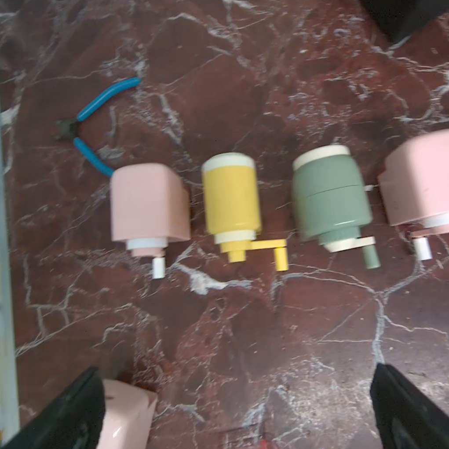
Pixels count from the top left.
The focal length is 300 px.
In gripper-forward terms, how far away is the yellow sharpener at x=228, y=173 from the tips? approx. 0.171 m
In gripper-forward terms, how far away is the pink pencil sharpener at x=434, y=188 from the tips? approx. 0.154 m
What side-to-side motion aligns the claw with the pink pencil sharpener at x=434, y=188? right by 0.155 m
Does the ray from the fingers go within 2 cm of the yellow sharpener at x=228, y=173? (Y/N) Y
